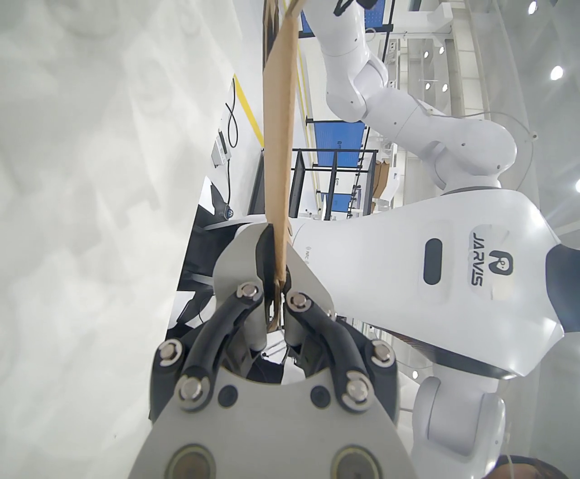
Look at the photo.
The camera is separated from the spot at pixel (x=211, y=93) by 15.9 inches.
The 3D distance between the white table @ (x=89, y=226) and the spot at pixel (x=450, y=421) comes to 21.4 inches.
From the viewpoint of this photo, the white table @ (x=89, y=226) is 8.7 inches away.
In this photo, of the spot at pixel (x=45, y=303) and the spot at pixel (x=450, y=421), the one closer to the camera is the spot at pixel (x=45, y=303).
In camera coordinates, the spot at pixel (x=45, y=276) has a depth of 7.2 inches.
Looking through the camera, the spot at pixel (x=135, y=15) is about 9.0 inches away.
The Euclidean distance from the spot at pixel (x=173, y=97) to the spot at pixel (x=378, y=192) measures 74.2 inches.
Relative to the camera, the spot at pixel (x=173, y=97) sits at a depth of 12.3 inches.
